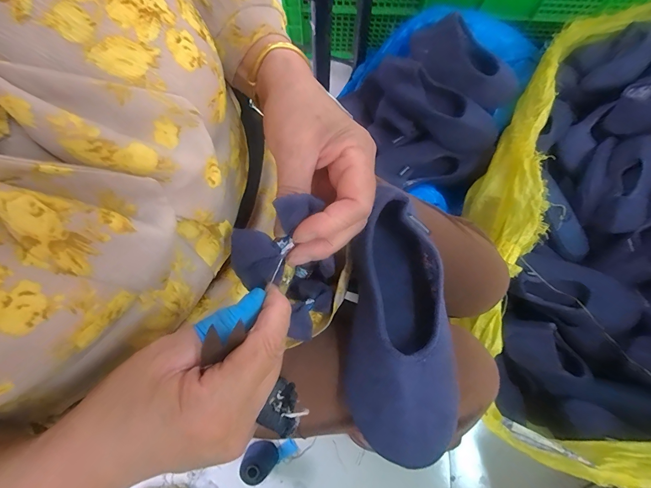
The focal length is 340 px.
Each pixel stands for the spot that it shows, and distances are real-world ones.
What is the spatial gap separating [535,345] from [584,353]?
17.2 centimetres

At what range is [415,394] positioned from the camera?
0.28 meters

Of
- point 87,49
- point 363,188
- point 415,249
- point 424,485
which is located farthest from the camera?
point 424,485

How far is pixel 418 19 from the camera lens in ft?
2.36

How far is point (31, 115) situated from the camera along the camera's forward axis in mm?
134

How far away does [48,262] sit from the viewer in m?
0.15

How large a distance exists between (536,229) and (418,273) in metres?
0.25

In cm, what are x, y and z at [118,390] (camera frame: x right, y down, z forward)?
(-10.0, 7.1, 16.5)

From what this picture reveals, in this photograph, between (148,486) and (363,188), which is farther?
(148,486)

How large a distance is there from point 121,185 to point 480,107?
25.23 inches

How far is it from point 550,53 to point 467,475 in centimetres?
92.5

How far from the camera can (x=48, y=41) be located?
0.14m

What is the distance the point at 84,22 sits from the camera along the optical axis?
0.15 meters

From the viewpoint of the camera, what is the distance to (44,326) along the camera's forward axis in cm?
15.6

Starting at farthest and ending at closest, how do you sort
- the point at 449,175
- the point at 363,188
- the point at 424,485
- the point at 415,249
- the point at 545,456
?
the point at 424,485 > the point at 449,175 > the point at 545,456 > the point at 415,249 > the point at 363,188

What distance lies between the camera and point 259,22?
251mm

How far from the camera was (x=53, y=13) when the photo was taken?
14.3 centimetres

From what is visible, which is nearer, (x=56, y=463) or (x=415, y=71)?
(x=56, y=463)

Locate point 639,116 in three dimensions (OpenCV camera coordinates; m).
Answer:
(0.638, -0.259, 0.693)

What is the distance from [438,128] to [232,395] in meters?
0.59

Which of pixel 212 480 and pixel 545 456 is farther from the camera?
pixel 212 480

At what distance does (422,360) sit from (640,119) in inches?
30.23

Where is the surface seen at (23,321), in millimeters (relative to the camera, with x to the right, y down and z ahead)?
(-132, 34, 149)
